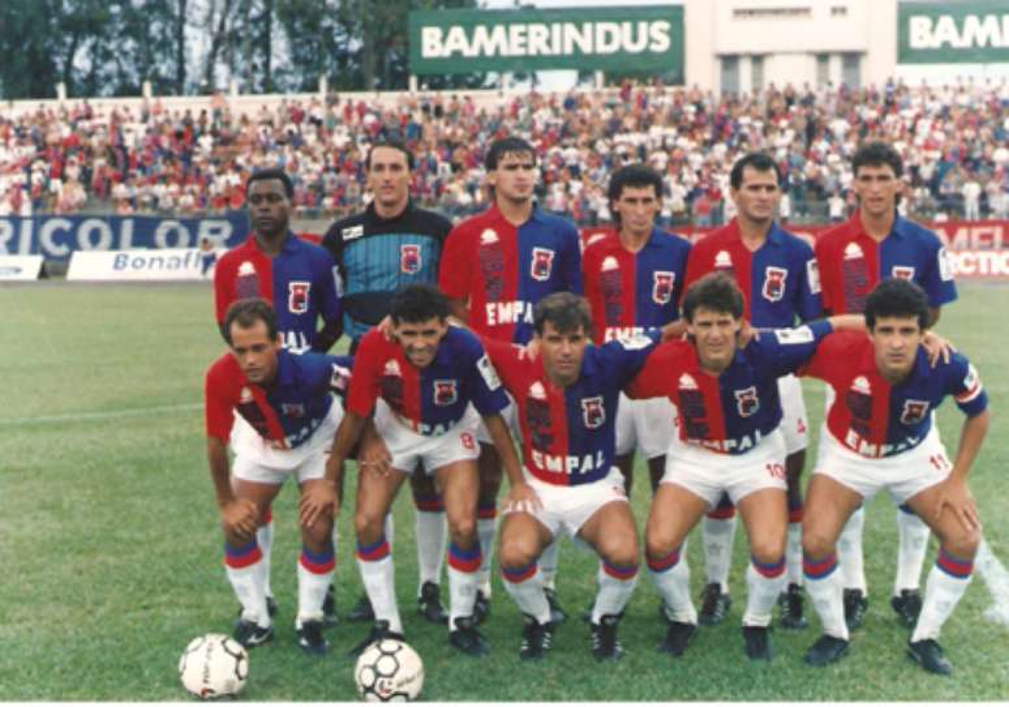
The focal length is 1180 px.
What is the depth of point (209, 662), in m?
4.605
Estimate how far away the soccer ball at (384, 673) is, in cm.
452.7
